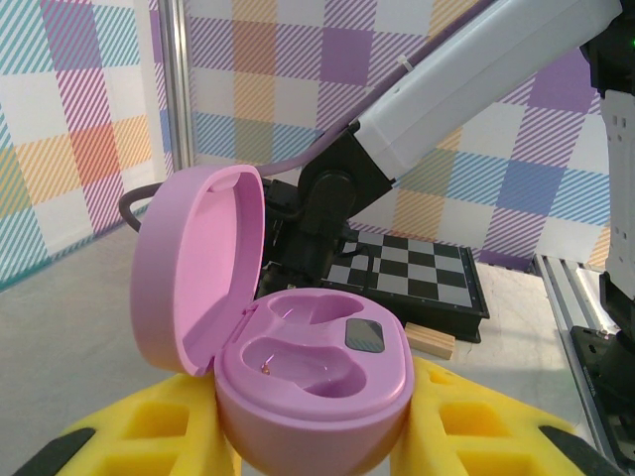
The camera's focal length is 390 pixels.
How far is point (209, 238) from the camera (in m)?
0.093
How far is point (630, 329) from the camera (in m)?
0.375
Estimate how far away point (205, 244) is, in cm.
9.2
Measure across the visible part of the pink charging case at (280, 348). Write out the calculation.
True size ≈ 5.8 cm
Edge pixels: (148, 208), (382, 457)
Apparent size = √((382 - 148)² + (457 - 208)²) = 342 px
